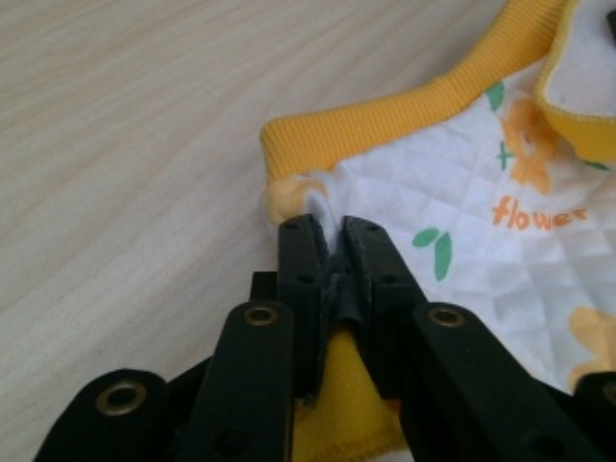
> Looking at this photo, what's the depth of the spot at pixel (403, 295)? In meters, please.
Roughly 0.077 meters from the viewpoint.
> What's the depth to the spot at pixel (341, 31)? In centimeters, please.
It's 17.7 centimeters away.
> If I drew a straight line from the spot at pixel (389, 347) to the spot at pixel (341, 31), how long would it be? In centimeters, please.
That's roughly 14.5 centimeters.
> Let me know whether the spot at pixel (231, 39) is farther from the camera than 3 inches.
yes
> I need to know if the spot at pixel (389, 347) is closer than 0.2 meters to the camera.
yes
